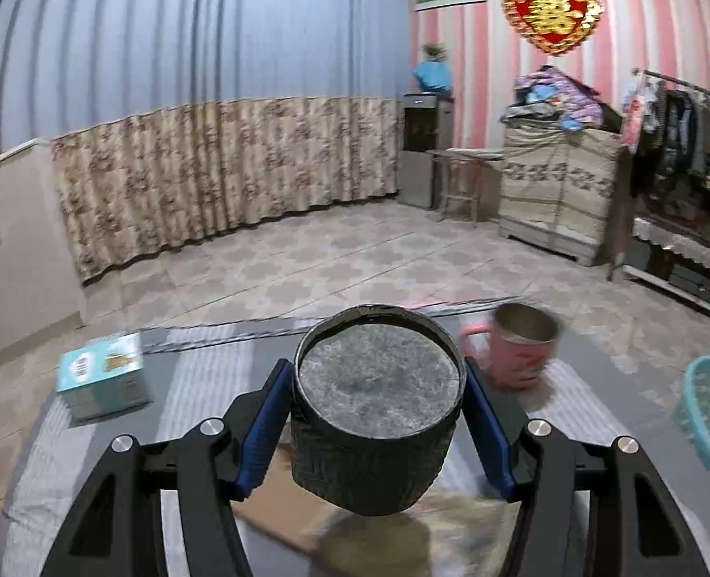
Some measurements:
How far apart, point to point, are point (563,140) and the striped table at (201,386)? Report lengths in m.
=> 2.115m
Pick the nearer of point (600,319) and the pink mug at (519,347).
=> the pink mug at (519,347)
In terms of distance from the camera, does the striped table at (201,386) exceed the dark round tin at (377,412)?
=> yes
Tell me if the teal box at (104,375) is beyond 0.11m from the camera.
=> yes
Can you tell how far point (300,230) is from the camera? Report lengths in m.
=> 2.265m
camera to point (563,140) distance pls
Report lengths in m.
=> 1.520m
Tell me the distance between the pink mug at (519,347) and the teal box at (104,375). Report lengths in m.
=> 0.402m
